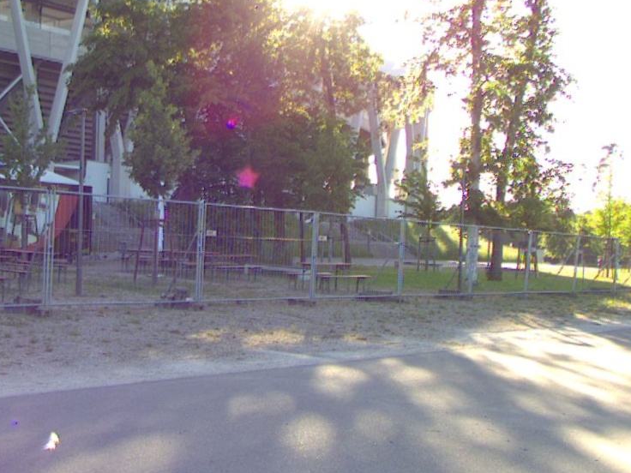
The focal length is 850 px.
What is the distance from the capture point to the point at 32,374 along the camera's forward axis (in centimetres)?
780

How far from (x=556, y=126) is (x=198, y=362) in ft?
103

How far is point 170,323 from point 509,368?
4.81 metres

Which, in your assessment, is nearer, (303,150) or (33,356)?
(33,356)

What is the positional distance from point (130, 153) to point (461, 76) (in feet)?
52.9

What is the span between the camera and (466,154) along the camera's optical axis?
3370 cm

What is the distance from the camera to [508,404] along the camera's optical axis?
826 centimetres

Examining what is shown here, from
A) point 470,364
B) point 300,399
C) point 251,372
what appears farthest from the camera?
point 470,364

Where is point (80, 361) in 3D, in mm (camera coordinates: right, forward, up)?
(-2480, 8759, -1276)

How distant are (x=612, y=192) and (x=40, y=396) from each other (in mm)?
53748

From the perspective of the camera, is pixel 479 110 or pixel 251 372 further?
pixel 479 110

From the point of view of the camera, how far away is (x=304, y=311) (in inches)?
639

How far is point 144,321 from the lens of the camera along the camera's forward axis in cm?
1294

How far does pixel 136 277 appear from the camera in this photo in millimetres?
24118

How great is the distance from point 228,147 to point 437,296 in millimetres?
14872

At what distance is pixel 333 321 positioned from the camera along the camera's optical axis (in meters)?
15.2

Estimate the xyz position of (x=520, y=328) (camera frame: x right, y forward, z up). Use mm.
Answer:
(3478, 16125, -1582)

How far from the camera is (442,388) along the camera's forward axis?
348 inches

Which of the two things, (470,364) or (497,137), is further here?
(497,137)

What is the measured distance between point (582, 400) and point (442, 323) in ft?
23.3

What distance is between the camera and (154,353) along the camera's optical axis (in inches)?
384

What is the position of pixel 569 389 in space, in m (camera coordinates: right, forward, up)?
(2.54, 9.58, -1.53)

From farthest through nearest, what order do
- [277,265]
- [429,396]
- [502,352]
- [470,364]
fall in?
[277,265] → [502,352] → [470,364] → [429,396]
